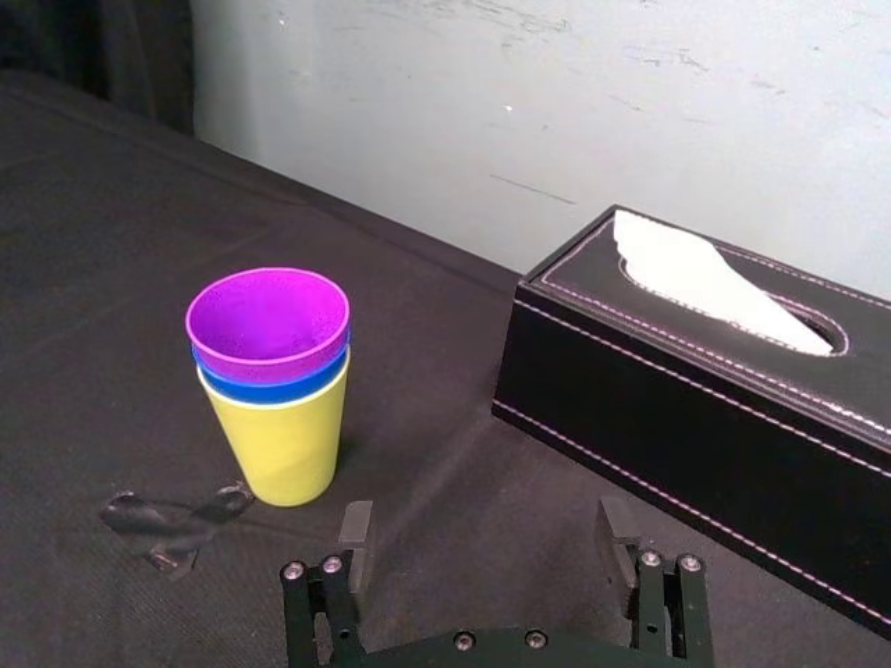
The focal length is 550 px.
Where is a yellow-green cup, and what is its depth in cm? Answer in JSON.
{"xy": [283, 444], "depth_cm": 23.1}
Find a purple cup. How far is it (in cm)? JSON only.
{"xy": [270, 323], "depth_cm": 25.0}
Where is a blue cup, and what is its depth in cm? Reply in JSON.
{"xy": [248, 393], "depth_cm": 20.8}
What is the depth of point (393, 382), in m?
0.34
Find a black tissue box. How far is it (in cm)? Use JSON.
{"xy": [756, 439], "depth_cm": 23.4}
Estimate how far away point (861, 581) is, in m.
0.24
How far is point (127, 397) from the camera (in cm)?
31.7
